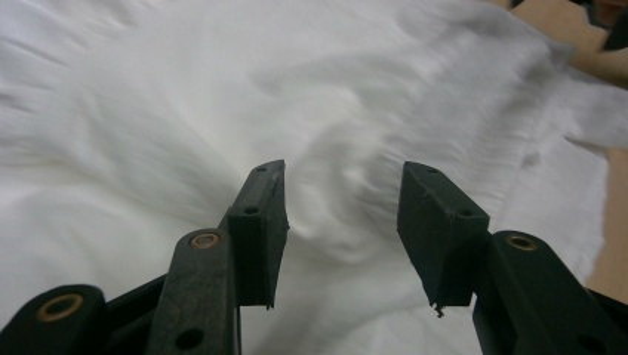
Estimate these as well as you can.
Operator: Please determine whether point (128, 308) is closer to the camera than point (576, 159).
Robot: Yes
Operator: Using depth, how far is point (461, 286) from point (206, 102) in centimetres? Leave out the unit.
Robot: 20.3
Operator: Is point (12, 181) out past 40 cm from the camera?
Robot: No
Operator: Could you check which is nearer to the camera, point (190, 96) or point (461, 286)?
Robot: point (461, 286)
